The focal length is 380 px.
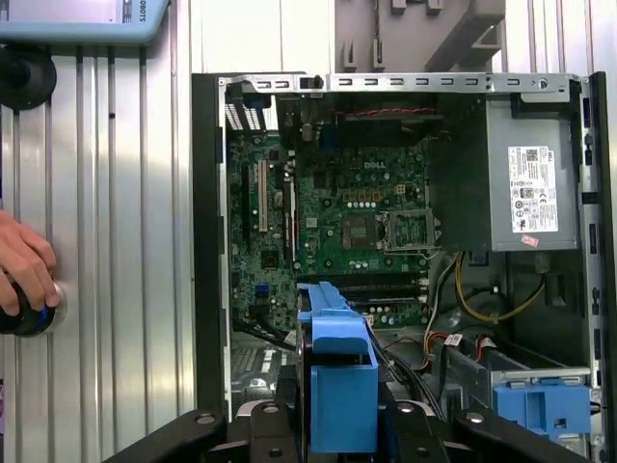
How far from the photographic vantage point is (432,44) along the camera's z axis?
0.499m

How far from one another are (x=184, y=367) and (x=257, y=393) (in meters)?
0.200

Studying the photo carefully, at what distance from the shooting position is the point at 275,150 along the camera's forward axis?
47.5cm

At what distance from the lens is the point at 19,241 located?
1.435 feet

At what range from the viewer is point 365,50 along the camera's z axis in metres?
0.494

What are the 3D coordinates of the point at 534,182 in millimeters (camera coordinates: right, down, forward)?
(206, -48, 342)

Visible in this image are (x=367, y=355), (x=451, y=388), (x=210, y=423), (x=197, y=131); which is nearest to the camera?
(x=210, y=423)

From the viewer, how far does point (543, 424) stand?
1.069ft

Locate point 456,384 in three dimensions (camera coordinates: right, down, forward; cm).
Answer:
(15.9, 15.7, 40.2)

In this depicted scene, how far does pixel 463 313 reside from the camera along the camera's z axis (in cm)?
48.3

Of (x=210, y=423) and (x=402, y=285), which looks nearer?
(x=210, y=423)

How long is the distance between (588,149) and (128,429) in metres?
0.592

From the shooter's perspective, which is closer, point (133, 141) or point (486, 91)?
point (486, 91)

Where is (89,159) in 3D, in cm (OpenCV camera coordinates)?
(-28.0, -9.8, 48.9)

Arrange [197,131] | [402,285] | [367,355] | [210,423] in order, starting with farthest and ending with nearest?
[402,285]
[197,131]
[367,355]
[210,423]

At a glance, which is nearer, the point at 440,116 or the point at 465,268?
the point at 440,116

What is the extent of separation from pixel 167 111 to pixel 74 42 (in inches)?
5.24

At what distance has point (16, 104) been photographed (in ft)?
1.581

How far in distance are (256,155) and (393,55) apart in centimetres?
22.3

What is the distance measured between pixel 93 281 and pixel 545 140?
0.528 m

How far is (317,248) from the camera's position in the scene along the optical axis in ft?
1.560

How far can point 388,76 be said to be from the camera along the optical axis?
325 millimetres

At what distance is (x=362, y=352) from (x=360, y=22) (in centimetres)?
49.2
